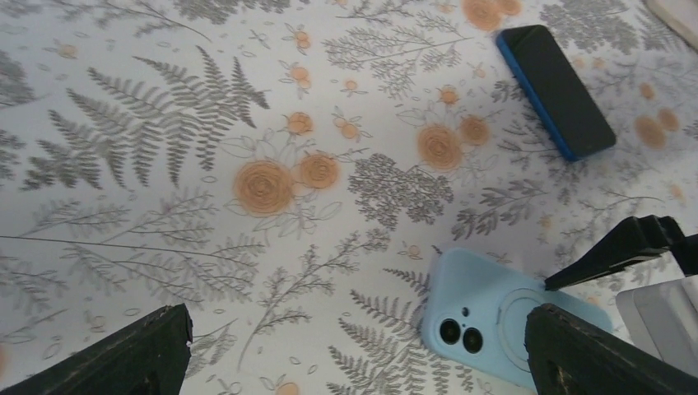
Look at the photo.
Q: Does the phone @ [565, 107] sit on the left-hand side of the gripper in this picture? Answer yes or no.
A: No
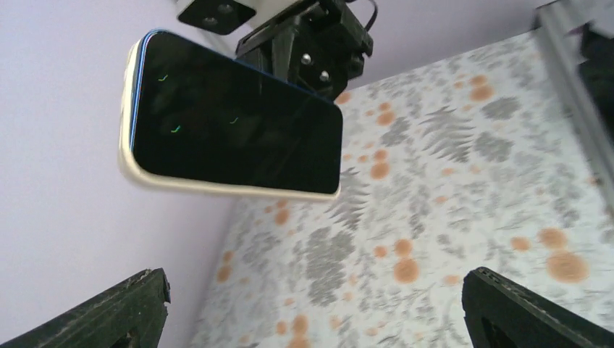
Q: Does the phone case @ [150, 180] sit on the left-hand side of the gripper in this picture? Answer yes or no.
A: Yes
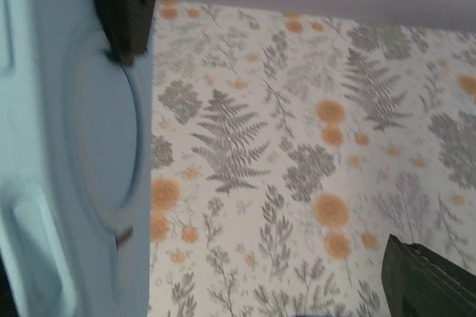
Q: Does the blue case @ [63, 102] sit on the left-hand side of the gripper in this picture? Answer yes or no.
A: Yes
